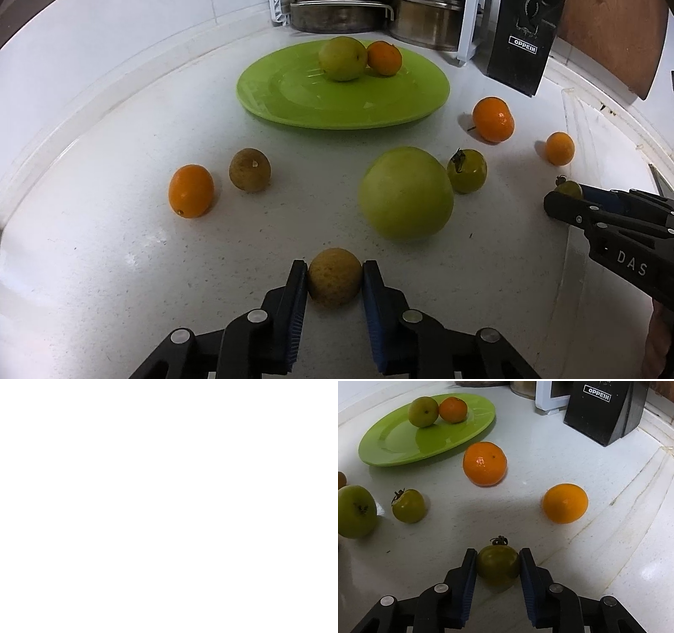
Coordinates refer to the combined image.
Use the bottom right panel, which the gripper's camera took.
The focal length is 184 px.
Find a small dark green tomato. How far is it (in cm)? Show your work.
Pixel: (498, 564)
Edges: (483, 547), (515, 579)
Size in the image = √((515 − 483)² + (579 − 547)²) = 45 px
Real size ≈ 2.7 cm
Depth = focal length × real size / size in the image = 184 × 2.7 / 45 = 11.0 cm
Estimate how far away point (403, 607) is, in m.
0.064
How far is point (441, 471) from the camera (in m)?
0.192
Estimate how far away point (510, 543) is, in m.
0.138
